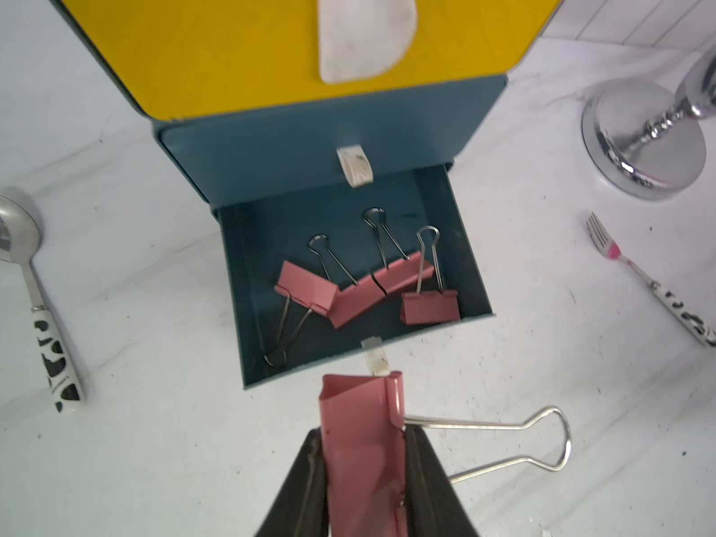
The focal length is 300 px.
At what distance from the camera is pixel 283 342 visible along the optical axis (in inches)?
9.93

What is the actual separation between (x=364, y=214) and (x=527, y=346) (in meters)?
0.190

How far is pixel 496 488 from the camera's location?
0.248m

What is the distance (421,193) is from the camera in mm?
286

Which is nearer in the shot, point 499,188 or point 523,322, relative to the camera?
point 523,322

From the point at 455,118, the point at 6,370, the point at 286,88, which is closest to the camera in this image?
the point at 286,88

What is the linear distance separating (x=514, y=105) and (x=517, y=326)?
0.237m

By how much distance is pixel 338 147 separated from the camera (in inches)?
7.05

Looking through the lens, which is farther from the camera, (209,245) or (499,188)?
(499,188)

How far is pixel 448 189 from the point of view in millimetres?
238

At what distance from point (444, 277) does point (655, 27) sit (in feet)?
1.437

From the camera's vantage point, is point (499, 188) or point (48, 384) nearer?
point (48, 384)

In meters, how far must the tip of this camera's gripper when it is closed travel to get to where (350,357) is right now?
0.164

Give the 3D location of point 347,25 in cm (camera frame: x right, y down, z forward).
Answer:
(-0.4, -8.4, 11.1)

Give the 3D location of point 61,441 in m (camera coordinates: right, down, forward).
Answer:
(-0.215, 0.117, 0.218)

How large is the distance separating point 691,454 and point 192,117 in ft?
1.517

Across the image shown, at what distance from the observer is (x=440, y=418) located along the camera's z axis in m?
0.256

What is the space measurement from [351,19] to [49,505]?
33.4cm

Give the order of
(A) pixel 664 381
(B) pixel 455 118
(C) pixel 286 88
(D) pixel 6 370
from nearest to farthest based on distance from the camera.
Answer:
(C) pixel 286 88 < (B) pixel 455 118 < (D) pixel 6 370 < (A) pixel 664 381

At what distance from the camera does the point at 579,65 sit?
372 millimetres

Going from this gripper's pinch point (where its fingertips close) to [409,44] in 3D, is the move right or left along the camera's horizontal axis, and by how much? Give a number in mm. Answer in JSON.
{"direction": "right", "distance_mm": 21}

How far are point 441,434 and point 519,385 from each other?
0.084 metres

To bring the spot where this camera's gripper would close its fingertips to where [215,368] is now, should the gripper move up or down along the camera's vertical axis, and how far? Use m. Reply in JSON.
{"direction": "down", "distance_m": 0.024}

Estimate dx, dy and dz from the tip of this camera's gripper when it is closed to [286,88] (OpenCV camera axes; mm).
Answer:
(-32, -126, 39)

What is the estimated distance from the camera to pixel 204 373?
24.1cm

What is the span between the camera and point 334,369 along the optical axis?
254 millimetres

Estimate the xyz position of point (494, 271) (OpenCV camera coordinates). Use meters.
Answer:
(0.133, 0.003, 0.294)
